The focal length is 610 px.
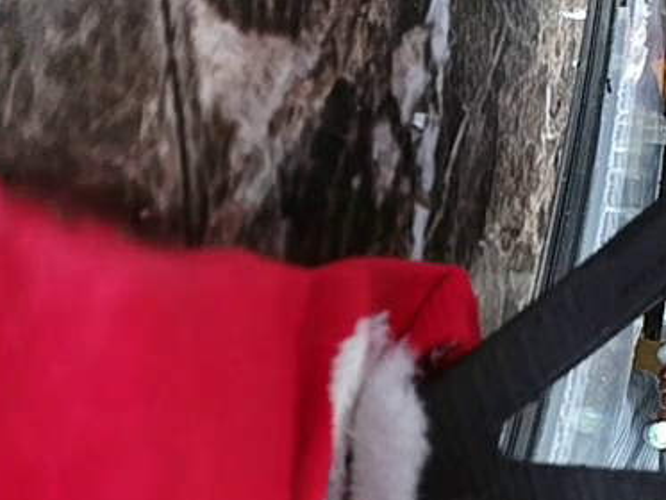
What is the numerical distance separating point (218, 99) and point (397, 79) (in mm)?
35

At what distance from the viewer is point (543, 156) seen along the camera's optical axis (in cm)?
15.3

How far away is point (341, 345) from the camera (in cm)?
6.8

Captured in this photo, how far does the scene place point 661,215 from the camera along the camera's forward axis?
0.072 meters

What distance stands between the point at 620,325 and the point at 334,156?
0.135ft

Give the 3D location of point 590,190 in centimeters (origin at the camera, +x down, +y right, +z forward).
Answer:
(-2.5, 9.8, 22.2)

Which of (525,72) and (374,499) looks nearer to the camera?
(374,499)

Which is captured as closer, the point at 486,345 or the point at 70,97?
the point at 70,97

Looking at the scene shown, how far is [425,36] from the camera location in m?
0.085

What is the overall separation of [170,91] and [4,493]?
0.032 metres

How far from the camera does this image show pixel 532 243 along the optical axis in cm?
15.5

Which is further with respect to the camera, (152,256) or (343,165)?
(343,165)

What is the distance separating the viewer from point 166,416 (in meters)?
0.047

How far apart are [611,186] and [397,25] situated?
194 mm

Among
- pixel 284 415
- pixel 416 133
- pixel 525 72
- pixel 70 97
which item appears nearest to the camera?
pixel 70 97

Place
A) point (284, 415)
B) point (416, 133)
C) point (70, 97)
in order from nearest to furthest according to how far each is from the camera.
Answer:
point (70, 97) → point (284, 415) → point (416, 133)

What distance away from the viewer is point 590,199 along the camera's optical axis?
0.735 ft

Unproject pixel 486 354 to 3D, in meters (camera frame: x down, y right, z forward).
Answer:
(0.013, 0.019, 0.076)

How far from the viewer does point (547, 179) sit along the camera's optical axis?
160 mm

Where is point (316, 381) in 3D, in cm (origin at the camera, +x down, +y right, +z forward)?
(1.4, -0.2, 6.5)

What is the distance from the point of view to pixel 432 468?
2.90 inches

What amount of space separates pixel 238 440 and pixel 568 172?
158mm
